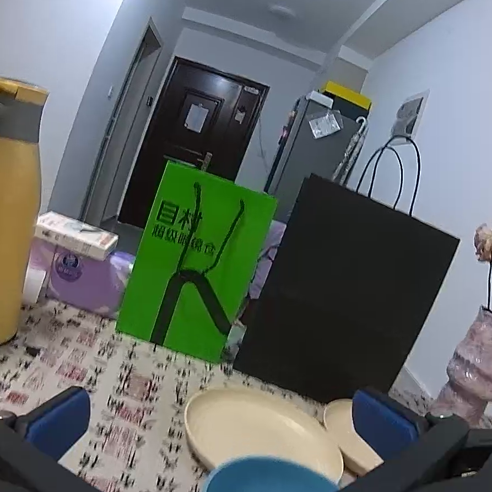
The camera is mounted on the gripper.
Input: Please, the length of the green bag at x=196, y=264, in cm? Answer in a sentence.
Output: The longest measurement of the green bag at x=196, y=264 is around 28 centimetres.
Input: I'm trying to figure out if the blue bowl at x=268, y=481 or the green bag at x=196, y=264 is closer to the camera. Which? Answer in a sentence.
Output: Looking at the blue bowl at x=268, y=481 and the green bag at x=196, y=264, what sits nearer the lens is the blue bowl.
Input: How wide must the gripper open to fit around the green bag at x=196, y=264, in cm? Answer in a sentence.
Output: The real width of the green bag at x=196, y=264 is roughly 18 centimetres.
